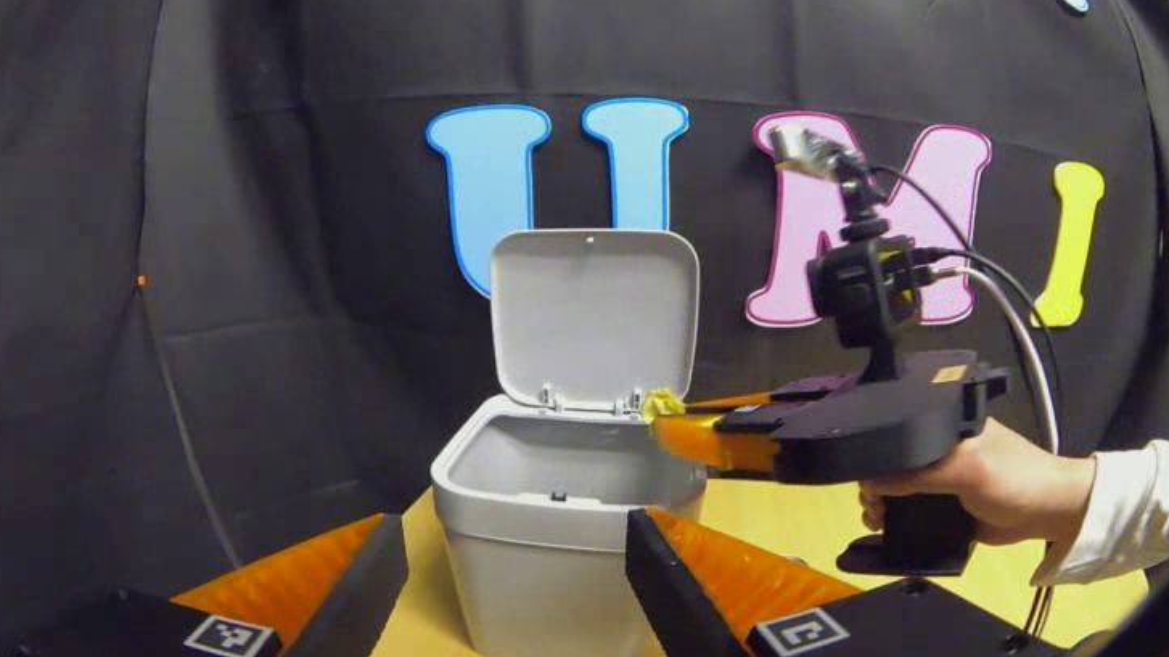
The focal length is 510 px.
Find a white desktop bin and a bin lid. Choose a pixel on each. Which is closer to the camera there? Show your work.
White desktop bin: at (549, 465), depth ~ 53.1 cm
Bin lid: at (598, 288), depth ~ 46.6 cm
Depths: 46.6 < 53.1
Closer: bin lid
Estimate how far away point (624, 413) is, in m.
0.496
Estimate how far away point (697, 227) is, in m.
0.627
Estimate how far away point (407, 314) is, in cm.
75.7
